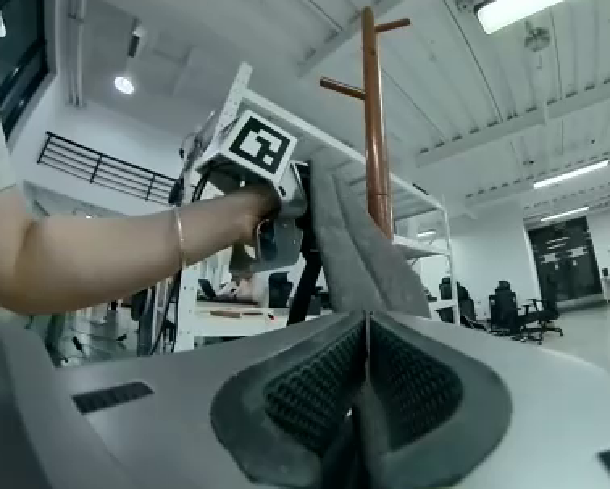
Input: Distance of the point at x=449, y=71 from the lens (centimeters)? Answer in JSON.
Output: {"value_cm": 149}
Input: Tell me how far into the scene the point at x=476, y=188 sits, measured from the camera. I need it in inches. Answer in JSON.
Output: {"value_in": 140}
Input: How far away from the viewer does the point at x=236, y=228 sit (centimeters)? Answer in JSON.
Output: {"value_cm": 26}
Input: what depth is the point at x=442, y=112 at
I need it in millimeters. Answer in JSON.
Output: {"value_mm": 1998}
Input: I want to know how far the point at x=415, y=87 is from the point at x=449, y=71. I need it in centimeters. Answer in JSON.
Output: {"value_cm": 35}
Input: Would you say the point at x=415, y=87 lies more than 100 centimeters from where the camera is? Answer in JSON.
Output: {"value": true}
